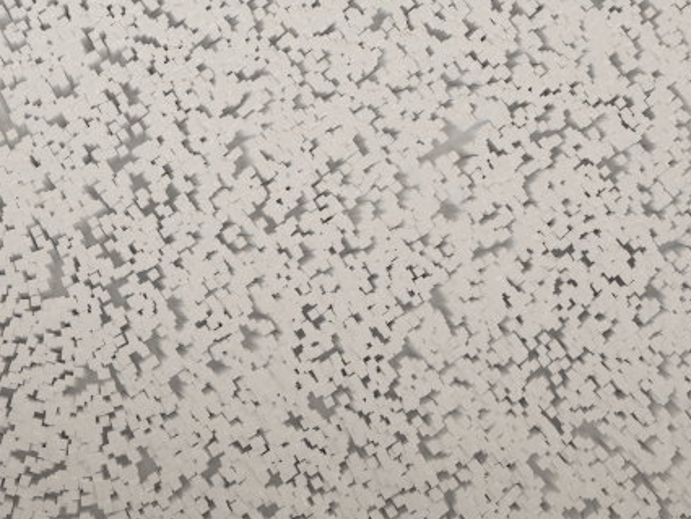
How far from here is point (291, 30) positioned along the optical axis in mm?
1394

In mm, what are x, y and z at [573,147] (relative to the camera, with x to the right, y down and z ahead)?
(227, -112, 1449)

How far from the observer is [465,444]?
141 cm

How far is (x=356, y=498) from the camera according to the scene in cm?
141

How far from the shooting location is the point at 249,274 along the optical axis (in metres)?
1.39

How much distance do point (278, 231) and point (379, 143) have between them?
0.42 ft

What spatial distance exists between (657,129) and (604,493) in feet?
1.14

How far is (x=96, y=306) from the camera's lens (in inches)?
53.9

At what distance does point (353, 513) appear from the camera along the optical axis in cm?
141

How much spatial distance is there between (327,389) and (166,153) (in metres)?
0.27

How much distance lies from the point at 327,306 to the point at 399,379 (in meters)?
0.09

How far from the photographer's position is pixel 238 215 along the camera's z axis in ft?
4.54

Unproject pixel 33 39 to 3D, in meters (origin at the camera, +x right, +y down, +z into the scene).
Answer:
(-0.30, -0.21, 1.35)

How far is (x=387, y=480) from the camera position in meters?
1.41

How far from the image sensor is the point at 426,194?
1405mm

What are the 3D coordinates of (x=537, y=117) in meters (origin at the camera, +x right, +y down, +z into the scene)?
(0.19, -0.14, 1.44)

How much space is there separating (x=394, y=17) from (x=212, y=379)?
1.27 ft

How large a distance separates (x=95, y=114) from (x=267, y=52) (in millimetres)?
176
